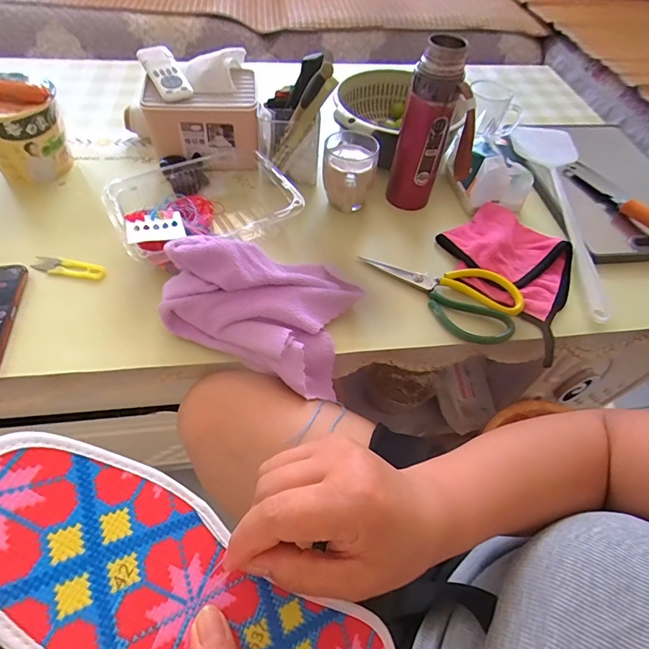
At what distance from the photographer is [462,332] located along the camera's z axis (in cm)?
48.8

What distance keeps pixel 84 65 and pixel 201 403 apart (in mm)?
833

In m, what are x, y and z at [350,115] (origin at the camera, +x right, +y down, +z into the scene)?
(0.040, -0.319, 0.618)

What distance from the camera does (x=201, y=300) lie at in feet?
1.43

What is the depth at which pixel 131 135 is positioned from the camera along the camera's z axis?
710 millimetres

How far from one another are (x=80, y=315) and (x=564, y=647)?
529 millimetres

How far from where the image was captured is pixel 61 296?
49.2 centimetres

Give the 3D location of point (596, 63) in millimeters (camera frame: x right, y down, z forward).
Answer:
(864, -827, 1286)

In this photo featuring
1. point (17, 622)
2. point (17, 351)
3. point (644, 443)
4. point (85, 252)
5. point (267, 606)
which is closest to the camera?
point (17, 622)

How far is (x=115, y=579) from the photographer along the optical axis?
7.42 inches

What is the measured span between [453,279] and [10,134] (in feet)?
2.03

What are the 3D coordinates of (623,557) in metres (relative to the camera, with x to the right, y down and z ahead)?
(0.174, 0.136, 0.236)

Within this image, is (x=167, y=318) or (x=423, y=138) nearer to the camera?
(x=167, y=318)

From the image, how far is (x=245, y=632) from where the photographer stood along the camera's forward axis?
21.2 centimetres

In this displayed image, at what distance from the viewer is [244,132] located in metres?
0.61

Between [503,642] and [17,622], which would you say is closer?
[17,622]

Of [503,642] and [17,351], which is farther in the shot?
[17,351]

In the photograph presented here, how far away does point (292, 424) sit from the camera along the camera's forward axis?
42.1cm

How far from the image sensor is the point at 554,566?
0.25 m

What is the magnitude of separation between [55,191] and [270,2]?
114.9 cm

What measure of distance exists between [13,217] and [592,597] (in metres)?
0.75

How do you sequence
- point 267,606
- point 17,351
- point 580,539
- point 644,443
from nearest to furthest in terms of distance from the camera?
point 267,606 → point 580,539 → point 644,443 → point 17,351

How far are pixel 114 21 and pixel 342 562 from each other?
148.5cm
